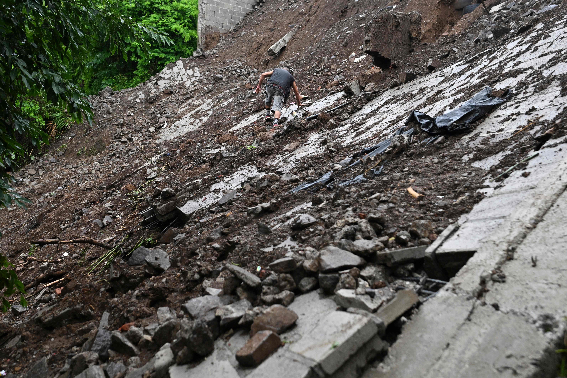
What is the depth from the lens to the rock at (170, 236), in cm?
423.0
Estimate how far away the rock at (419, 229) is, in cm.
235.4
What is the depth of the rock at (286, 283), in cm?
222.9
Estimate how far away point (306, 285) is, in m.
2.170
